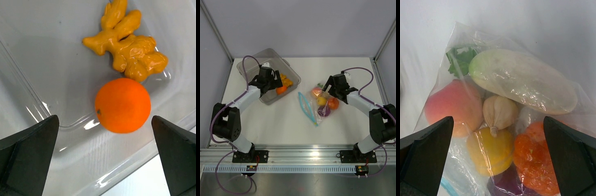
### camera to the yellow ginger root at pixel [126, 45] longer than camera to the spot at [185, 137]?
yes

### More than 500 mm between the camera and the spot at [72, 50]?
no

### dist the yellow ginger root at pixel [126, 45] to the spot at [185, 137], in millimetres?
176 mm

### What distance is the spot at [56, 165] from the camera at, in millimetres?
253 mm

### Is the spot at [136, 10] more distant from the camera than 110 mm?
yes

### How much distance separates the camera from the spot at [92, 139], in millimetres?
259 mm

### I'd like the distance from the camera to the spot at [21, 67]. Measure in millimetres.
240 mm

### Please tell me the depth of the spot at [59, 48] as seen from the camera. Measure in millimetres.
247 mm

